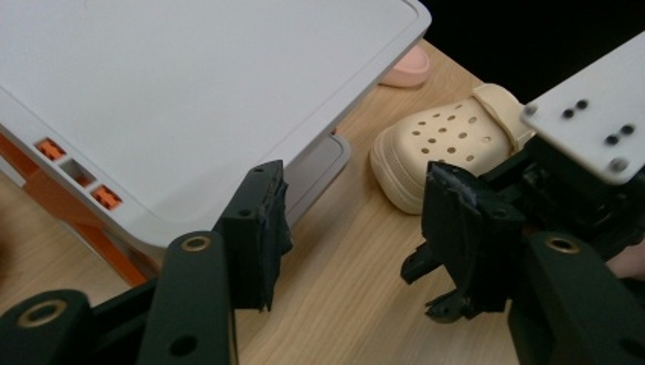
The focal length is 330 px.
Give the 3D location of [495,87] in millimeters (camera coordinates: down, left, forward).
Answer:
(-100, -181, 345)

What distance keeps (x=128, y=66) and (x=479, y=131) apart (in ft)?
1.029

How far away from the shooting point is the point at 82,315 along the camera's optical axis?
0.182 feet

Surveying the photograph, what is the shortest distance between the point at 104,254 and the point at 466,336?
0.302 meters

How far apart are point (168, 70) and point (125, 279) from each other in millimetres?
155

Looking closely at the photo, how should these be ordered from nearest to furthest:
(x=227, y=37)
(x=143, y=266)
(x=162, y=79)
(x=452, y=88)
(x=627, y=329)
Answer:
(x=627, y=329)
(x=162, y=79)
(x=227, y=37)
(x=143, y=266)
(x=452, y=88)

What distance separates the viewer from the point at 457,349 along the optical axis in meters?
0.294

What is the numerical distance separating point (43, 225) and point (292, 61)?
237 millimetres

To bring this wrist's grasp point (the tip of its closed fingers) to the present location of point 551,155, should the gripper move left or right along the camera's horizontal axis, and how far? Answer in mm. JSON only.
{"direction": "right", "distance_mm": 103}

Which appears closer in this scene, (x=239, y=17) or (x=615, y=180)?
(x=615, y=180)

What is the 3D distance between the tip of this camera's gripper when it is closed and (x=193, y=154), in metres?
0.063

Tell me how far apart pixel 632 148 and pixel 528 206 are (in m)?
0.071

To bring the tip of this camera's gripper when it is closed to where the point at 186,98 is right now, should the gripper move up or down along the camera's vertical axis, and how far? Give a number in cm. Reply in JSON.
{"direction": "up", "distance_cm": 3.8}

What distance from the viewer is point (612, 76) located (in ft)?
0.486

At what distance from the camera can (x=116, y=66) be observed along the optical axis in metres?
0.138

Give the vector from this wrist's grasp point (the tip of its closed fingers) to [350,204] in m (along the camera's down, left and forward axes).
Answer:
(0.021, -0.019, 0.231)

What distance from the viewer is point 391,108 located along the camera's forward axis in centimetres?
44.1

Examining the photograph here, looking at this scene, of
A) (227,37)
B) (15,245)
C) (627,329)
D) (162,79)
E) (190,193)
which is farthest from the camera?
(15,245)

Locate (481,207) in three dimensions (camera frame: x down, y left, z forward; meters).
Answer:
(0.006, -0.037, 0.078)

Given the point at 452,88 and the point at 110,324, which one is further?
the point at 452,88

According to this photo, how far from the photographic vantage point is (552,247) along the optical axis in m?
0.068

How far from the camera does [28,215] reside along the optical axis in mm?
253

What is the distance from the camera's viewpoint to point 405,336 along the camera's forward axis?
0.286 meters

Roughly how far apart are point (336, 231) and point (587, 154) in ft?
0.706

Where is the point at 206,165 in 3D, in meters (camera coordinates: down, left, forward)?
(-0.007, 0.044, 0.126)

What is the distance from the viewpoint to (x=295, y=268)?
0.291m

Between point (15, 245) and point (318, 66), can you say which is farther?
point (15, 245)
